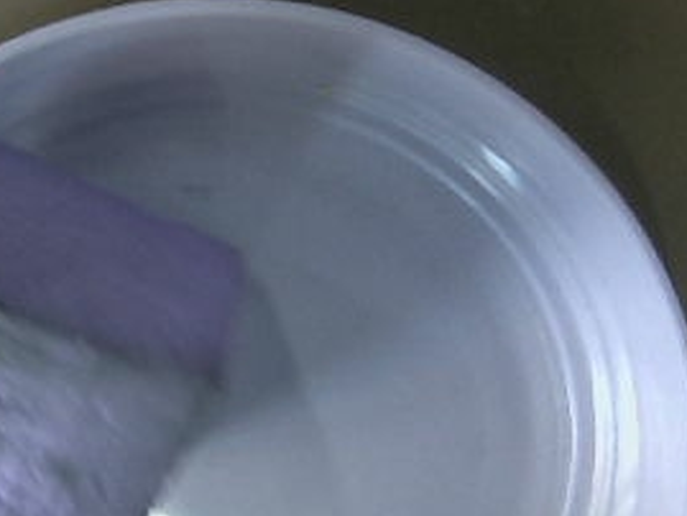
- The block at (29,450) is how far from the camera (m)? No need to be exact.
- 0.20 meters
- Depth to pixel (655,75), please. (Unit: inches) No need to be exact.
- 10 inches
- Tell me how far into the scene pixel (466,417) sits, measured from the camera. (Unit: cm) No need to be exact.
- 26 centimeters
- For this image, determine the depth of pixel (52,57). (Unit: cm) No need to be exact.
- 22 centimeters
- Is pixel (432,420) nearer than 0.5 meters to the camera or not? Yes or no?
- yes
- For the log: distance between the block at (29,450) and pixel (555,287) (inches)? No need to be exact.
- 5 inches
